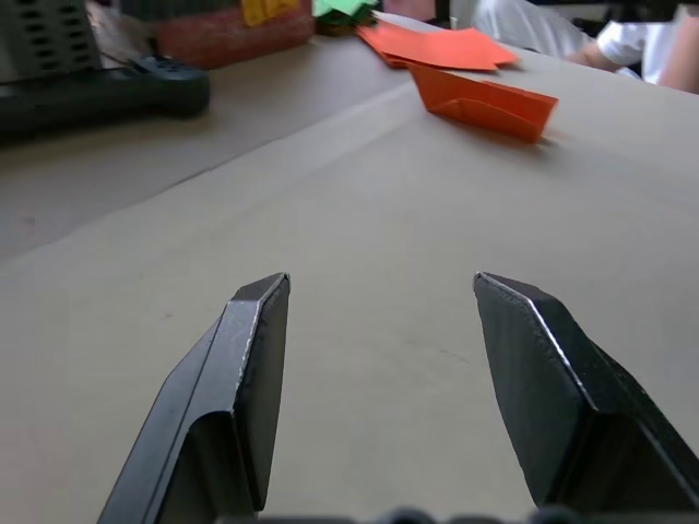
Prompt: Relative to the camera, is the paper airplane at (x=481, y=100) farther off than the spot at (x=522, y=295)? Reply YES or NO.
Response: YES

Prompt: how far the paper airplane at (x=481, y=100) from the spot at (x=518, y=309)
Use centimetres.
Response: 35.0 cm

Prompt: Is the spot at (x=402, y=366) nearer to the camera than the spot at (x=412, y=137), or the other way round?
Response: the spot at (x=402, y=366)

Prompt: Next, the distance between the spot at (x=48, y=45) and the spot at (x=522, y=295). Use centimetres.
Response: 43.6 cm

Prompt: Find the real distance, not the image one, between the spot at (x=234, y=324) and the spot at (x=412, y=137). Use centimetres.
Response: 34.0 cm

